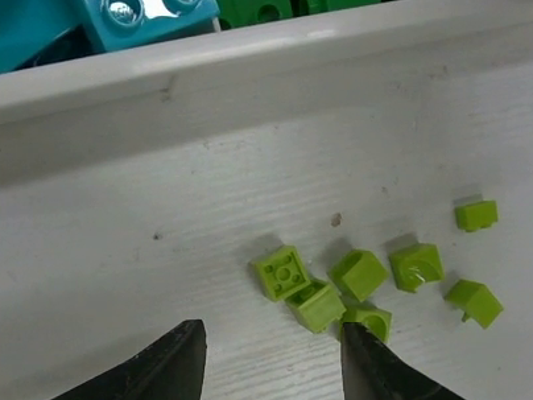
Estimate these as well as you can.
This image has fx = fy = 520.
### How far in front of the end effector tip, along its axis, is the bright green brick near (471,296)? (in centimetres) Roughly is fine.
approximately 5 cm

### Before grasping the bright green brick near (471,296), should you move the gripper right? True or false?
true

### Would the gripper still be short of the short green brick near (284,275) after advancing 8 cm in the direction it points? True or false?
false

